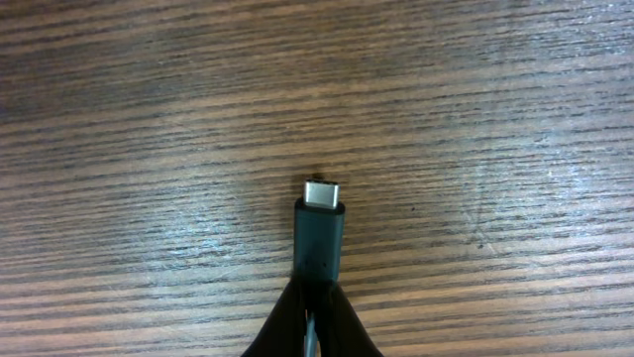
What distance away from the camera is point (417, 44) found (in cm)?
6.5

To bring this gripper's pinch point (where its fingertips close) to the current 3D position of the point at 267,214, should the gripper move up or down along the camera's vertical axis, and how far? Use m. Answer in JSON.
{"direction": "up", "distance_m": 0.025}

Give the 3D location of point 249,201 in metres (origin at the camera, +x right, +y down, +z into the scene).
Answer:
(-0.016, 0.006, 0.082)

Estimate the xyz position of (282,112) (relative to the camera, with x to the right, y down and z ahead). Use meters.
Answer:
(-0.007, -0.015, 0.072)

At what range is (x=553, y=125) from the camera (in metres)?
0.072

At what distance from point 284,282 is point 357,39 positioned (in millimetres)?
68

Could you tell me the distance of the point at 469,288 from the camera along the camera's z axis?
9.4cm

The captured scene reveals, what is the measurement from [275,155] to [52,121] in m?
0.052

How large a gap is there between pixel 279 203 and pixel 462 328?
7.2cm

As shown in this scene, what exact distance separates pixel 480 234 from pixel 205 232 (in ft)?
0.243

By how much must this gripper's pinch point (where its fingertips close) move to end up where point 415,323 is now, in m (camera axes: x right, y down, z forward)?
(0.032, 0.011, 0.006)

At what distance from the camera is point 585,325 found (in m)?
0.100

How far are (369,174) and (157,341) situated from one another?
0.091m

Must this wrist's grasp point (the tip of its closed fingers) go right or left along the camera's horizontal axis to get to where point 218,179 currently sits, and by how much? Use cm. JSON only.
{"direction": "left", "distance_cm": 2.3}

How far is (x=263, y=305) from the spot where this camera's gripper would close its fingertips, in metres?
0.016

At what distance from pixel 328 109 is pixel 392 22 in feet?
0.071

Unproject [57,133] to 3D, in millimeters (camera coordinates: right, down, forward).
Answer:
(-60, -10, 75)

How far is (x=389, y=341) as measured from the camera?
0.105 m

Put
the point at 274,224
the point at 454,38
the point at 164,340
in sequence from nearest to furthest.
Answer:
1. the point at 454,38
2. the point at 274,224
3. the point at 164,340

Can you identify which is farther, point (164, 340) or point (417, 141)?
point (164, 340)

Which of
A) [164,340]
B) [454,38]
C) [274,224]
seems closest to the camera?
[454,38]

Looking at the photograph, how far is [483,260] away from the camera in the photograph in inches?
3.52

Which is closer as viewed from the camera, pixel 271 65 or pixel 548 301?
pixel 271 65

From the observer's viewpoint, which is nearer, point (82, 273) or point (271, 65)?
point (271, 65)

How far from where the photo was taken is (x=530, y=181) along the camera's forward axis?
78mm

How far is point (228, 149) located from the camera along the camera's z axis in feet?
0.250

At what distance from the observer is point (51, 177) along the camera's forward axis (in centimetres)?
8.0
